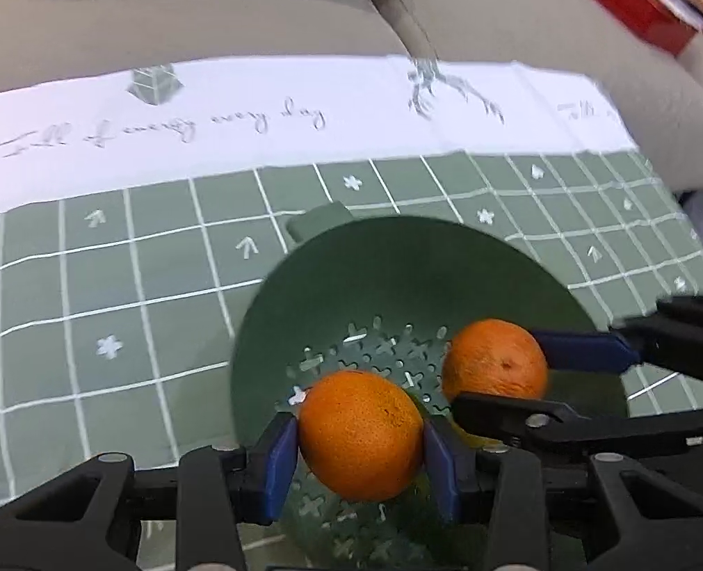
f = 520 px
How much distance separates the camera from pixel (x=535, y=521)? 0.072 meters, roughly.
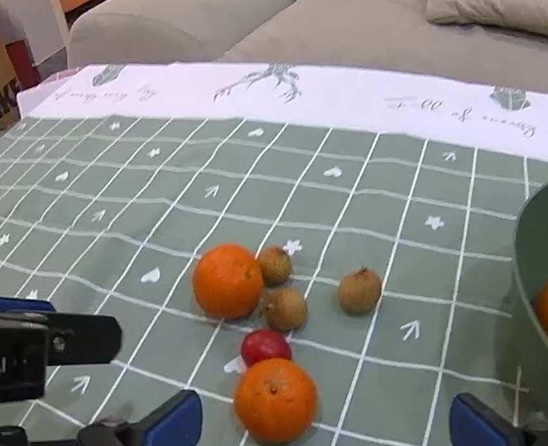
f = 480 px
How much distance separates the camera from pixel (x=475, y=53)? 0.582 meters, roughly.
